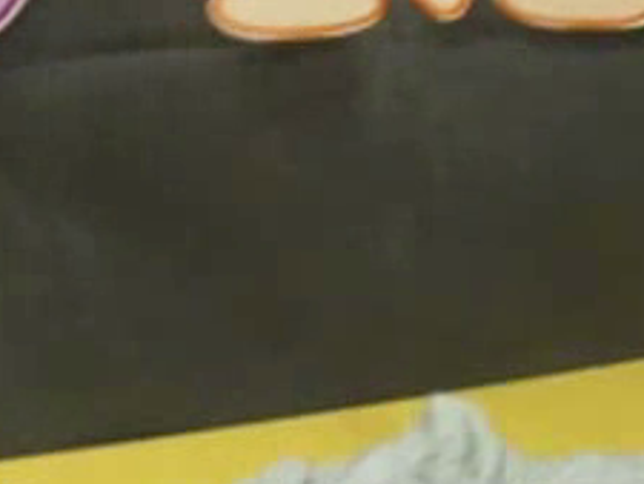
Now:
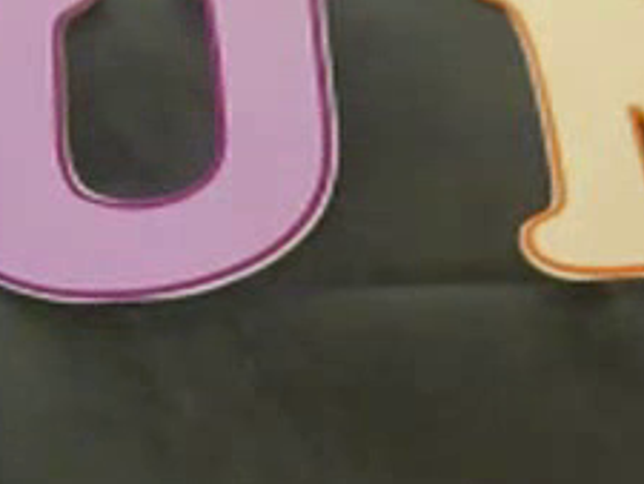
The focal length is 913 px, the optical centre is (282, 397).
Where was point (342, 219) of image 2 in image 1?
[44, 3]
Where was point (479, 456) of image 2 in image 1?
[185, 209]
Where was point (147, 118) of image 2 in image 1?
out of view
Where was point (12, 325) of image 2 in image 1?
out of view
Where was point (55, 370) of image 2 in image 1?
out of view
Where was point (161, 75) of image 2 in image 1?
out of view
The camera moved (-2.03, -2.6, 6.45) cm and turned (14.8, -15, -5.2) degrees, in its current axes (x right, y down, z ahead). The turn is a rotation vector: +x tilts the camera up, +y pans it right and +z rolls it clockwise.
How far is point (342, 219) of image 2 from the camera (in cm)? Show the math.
Match in image 1: (44, 3)
Lens distortion: too large to triangulate
Depth by eye ≈ 55.6 cm
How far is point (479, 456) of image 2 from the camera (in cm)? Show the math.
Match in image 1: (185, 209)
Lens distortion: too large to triangulate
Depth by eye ≈ 57.9 cm
